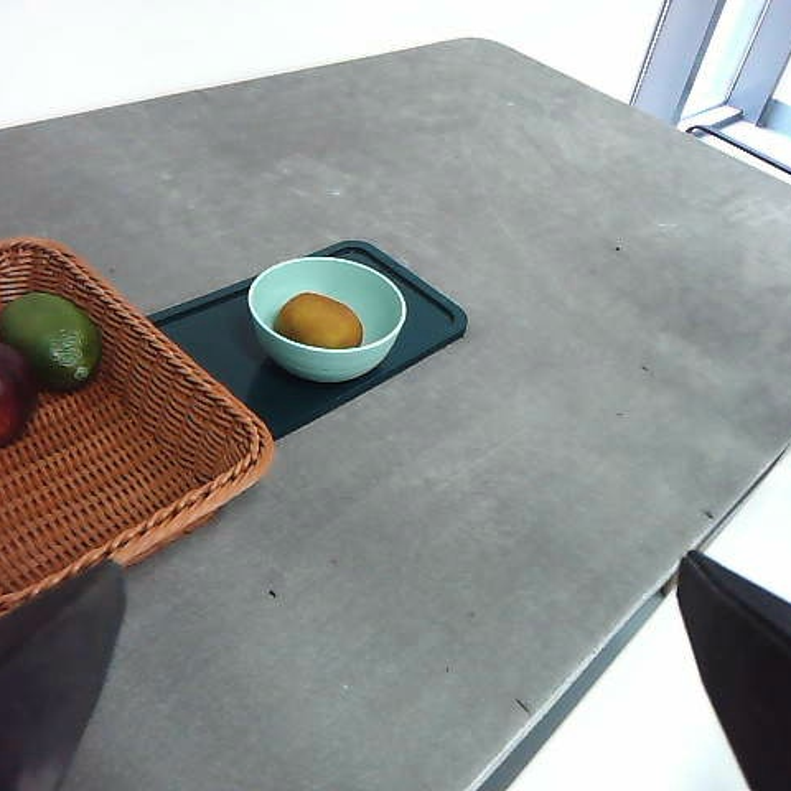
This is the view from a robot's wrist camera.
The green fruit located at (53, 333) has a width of 1.9 inches.
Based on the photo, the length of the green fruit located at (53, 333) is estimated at 2.9 inches.
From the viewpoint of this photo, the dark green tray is 24.3 inches away.
